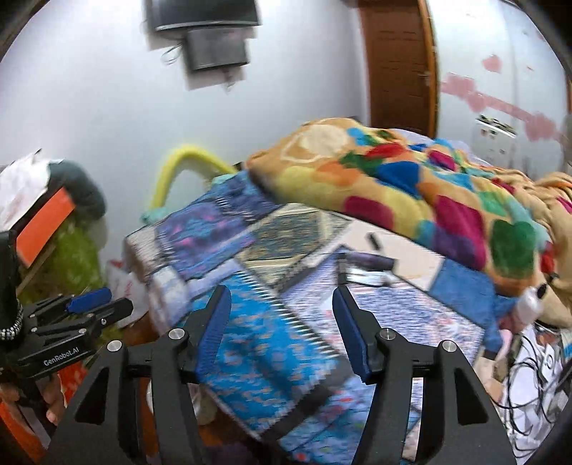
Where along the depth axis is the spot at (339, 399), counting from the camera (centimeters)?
21.4 centimeters

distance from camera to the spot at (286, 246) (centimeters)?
45.6 centimeters

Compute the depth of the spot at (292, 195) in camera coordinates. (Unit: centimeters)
63.1 centimeters

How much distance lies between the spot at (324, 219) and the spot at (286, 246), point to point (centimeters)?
12.0 centimeters

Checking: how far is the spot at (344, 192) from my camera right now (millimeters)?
530 millimeters

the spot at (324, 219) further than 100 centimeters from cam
No

